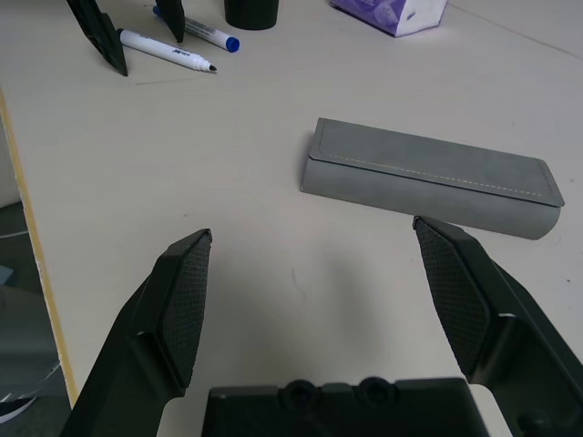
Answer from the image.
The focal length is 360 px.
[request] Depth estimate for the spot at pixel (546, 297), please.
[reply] Around 19.9 cm.
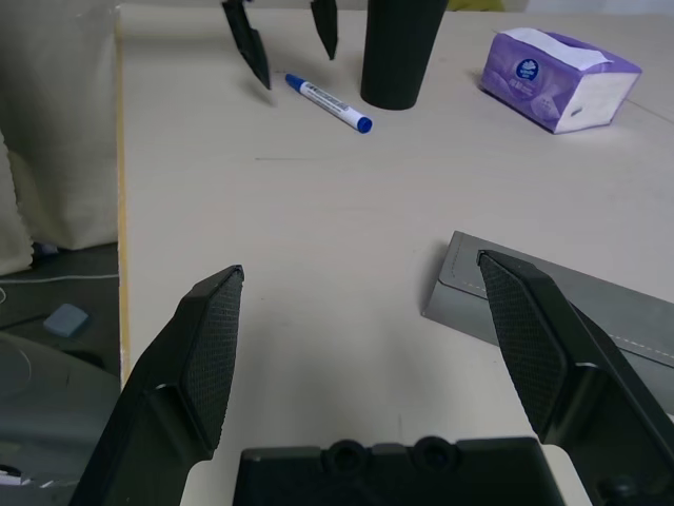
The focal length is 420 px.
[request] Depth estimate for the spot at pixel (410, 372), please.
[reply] Around 20.6 cm.
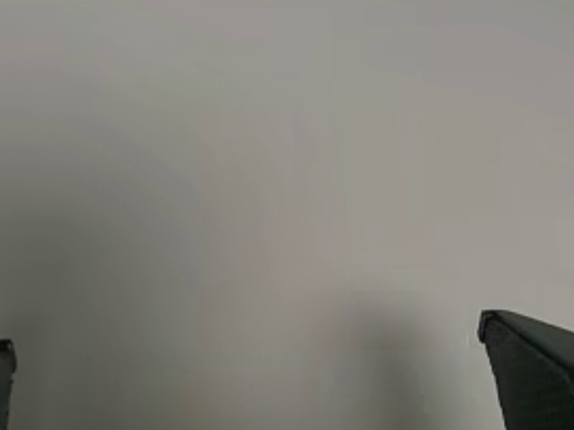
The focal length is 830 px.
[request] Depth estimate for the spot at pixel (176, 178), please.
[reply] Around 16.7 cm.
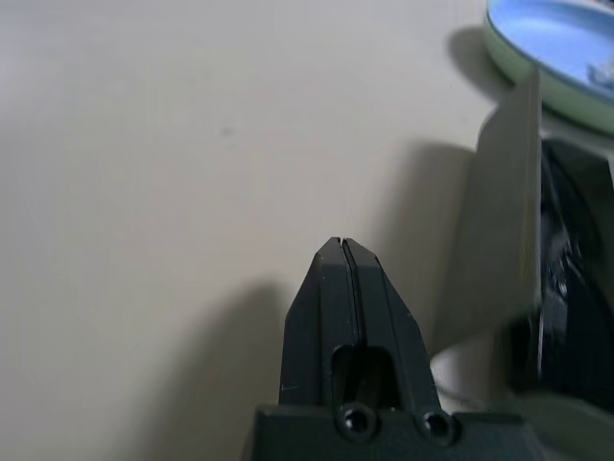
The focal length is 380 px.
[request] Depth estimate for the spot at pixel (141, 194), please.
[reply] Around 16.0 cm.
